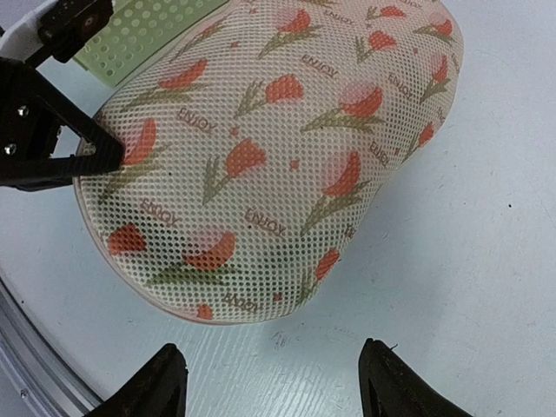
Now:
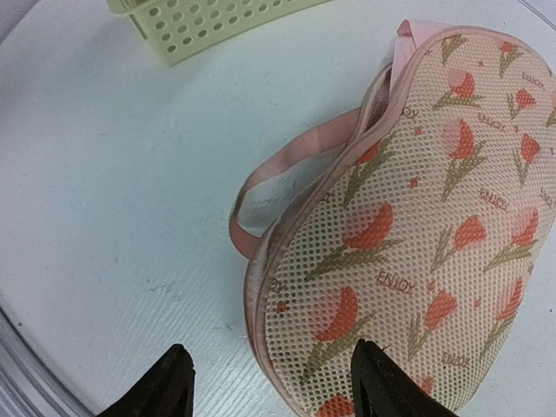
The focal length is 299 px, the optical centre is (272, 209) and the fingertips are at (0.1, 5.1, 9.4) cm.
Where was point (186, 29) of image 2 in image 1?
[115, 56]
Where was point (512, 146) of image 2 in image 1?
[357, 34]
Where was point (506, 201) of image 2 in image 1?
[333, 69]
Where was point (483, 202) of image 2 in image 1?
[304, 65]
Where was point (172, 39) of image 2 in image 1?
[107, 65]
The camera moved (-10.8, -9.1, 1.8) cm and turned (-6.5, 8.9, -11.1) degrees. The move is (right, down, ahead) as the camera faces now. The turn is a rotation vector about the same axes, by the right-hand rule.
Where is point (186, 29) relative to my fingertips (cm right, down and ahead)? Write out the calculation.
Same point in image 1: (115, 56)
Lens distortion: too large to triangulate
Depth by eye ≈ 20.8 cm
Right of the camera ≈ -7.0 cm
Down from the camera ≈ -14.7 cm
Offset = (right, down, depth) − fingertips = (-7.0, -14.7, 20.8) − (0.1, 5.1, 9.4) = (-7.1, -19.8, 11.4) cm
Would the fingertips close on that exact spot? no
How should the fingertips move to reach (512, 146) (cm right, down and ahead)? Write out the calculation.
Same point in image 1: (357, 34)
Lens distortion: too large to triangulate
Depth by eye ≈ 14.2 cm
Right of the camera ≈ 15.0 cm
Down from the camera ≈ -3.9 cm
Offset = (right, down, depth) − fingertips = (15.0, -3.9, 14.2) − (0.1, 5.1, 9.4) = (14.9, -9.0, 4.8) cm
Would the fingertips close on that exact spot? no
